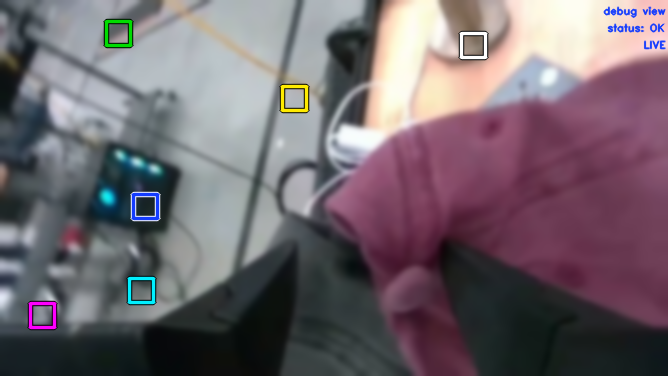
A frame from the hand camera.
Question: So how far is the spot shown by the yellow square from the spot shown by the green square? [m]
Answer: ~2.97 m

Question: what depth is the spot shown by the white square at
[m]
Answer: ~0.41 m

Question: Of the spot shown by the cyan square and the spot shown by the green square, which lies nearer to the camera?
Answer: The spot shown by the cyan square

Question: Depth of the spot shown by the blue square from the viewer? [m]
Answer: ~2.16 m

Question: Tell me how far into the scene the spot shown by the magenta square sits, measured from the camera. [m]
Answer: ~2.14 m

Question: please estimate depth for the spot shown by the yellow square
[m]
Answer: ~1.92 m

